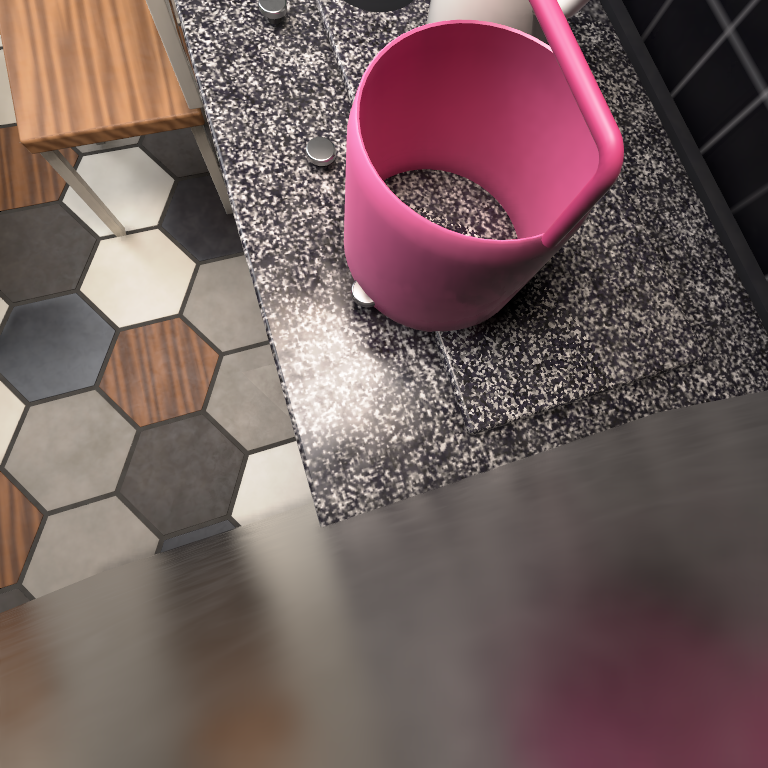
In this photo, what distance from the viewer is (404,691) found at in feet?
0.36

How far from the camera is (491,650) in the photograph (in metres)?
0.12

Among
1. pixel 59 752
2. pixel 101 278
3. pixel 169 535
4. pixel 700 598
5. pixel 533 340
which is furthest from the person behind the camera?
pixel 101 278

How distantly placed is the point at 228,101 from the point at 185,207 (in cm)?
112.6

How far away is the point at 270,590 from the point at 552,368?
0.52 meters

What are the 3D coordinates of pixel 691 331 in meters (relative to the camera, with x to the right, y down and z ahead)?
(0.500, -0.085, 0.681)

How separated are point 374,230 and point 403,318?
16.9 centimetres

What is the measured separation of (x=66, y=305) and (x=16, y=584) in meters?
0.95

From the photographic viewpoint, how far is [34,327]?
4.929 feet

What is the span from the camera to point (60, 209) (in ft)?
5.27

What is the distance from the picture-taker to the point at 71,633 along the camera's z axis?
14.46 inches

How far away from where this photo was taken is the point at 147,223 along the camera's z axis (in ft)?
5.36

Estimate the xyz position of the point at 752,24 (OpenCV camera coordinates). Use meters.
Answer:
(0.569, -0.555, 0.646)

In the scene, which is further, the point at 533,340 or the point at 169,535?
the point at 169,535

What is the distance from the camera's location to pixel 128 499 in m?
1.42

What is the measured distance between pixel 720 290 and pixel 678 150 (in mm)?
281

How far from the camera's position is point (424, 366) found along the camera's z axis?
0.64 metres

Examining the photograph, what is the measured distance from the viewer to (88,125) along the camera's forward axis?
1153mm

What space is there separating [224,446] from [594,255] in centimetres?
128.5

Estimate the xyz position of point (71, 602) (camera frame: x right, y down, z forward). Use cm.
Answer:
(-48.7, 34.1, 65.3)

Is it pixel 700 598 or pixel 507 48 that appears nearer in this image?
pixel 700 598

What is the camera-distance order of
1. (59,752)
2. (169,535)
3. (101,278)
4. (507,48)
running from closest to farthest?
(59,752)
(507,48)
(169,535)
(101,278)

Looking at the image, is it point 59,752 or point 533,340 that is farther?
point 533,340
